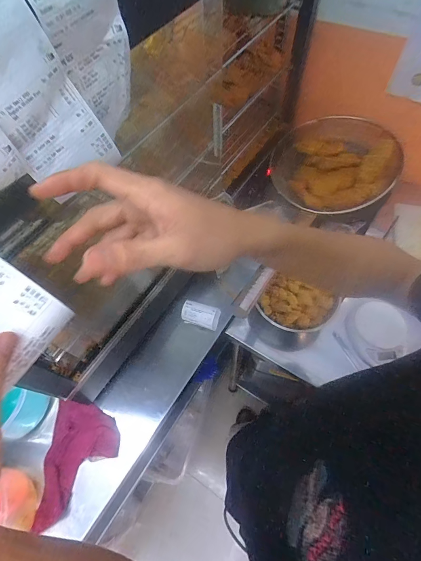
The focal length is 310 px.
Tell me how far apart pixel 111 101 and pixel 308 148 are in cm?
67.8

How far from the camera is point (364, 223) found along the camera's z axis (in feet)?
2.803

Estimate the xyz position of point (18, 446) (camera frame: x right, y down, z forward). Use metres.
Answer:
(-0.428, 0.372, 0.683)

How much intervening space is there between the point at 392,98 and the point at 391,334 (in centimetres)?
63.6

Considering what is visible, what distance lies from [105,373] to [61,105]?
2.022 feet

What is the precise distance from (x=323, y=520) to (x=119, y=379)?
60.0 centimetres

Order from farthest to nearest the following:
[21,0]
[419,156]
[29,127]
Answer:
[419,156] > [29,127] > [21,0]

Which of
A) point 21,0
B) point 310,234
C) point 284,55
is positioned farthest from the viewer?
point 284,55

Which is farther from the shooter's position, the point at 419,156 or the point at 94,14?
the point at 419,156

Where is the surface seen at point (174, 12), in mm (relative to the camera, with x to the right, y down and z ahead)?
(-57, -426, 489)

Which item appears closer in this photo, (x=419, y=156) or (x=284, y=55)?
(x=284, y=55)

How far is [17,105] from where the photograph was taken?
232 mm

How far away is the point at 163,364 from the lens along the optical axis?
2.529 feet

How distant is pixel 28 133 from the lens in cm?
24.8

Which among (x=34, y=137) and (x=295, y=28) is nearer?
(x=34, y=137)

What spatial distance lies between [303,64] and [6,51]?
2.670ft

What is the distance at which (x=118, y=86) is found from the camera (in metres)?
0.306

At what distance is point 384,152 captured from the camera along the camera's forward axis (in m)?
0.847

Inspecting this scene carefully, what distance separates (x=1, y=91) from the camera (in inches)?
8.68

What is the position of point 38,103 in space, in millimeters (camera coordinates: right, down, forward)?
(-137, -140, 243)

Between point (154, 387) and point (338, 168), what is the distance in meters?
0.753

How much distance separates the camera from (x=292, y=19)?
685mm

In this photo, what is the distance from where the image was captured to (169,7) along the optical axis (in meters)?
0.494
